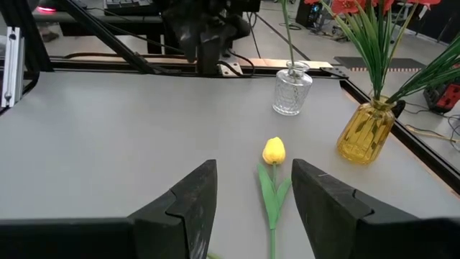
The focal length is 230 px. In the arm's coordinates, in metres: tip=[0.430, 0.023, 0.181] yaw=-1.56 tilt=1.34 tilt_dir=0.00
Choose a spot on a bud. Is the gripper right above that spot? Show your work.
Bud: pixel (274, 150)
Where the gripper would land: below the image
Offset right in the image ≈ 0.064 m
Offset up in the image ≈ 0.203 m
Image right, in the arm's axes = (cos(yaw), sin(yaw)) = (cos(-1.56), sin(-1.56)) = (0.011, -1.000)
Image up, in the arm's axes = (-sin(yaw), cos(yaw)) = (1.000, 0.011)
Move = offset right × image right + offset up × image up = 0.064 × (0.011, -1.000) + 0.203 × (1.000, 0.011) = (0.204, -0.062) m
New position = tip + move = (0.430, 0.023) + (0.204, -0.062) = (0.634, -0.039) m
Length of the move = √(0.204² + (-0.062)²) = 0.213 m
Lined up (within 0.02 m)? 0.213 ≥ 0.02, so no
